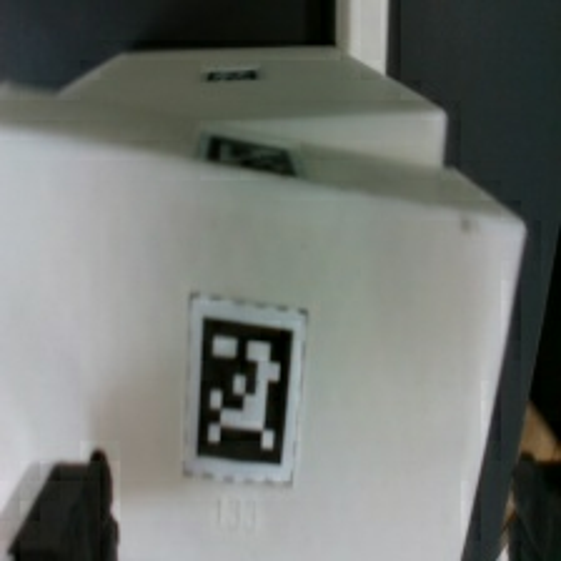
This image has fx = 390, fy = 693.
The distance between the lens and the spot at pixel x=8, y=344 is seventy-seven millimetres.
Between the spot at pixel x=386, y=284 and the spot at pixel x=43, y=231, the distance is sixty-seven millimetres.
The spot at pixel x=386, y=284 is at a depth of eighty-three millimetres.
